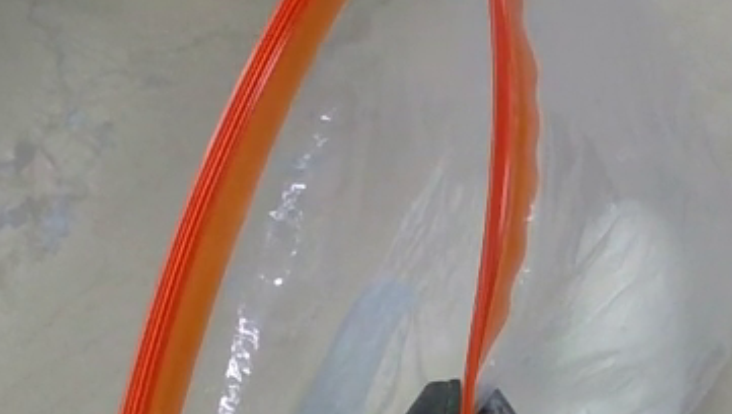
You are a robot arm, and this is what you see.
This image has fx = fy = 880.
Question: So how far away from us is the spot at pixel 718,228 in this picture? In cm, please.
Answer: 37.0 cm

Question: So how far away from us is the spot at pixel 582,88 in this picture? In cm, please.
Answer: 40.6 cm

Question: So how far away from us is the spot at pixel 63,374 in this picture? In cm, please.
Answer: 45.9 cm

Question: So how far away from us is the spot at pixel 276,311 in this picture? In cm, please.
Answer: 41.9 cm

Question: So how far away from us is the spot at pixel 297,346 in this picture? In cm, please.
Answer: 40.5 cm

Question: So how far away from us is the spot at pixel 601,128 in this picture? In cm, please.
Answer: 39.5 cm

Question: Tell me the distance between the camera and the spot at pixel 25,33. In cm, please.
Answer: 55.7 cm

